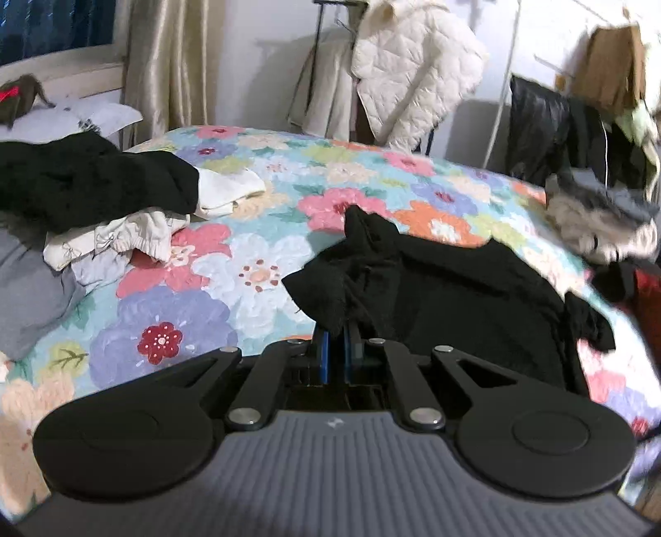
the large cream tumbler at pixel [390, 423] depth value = not visible
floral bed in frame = true
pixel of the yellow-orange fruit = not in frame
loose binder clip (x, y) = can't see any loose binder clip
